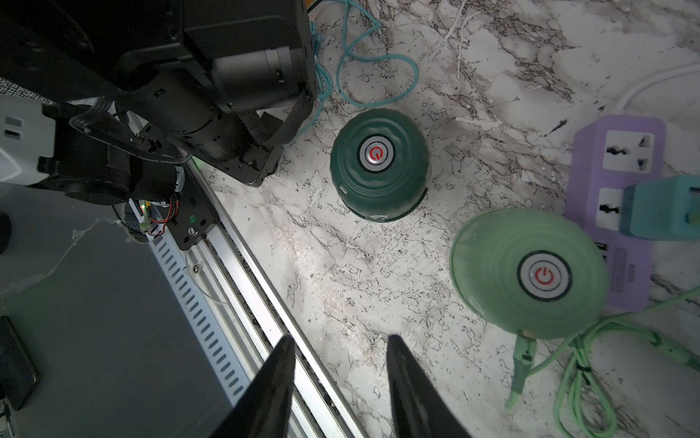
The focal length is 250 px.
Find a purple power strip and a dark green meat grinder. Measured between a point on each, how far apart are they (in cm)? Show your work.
Purple power strip: pixel (621, 129), depth ≈ 21.9 cm
Dark green meat grinder: pixel (377, 167), depth ≈ 18.2 cm
Offset in the image plane ≈ 22.7 cm
Depth offset = 21.9 - 18.2 = 3.7 cm
Distance = √(offset in the image plane² + depth offset²) = √(22.7² + 3.7²) = 23.0 cm
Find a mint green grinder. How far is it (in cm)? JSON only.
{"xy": [530, 272], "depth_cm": 15.5}
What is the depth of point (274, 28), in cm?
11.9
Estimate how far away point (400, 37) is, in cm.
31.2
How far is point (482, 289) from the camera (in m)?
0.164
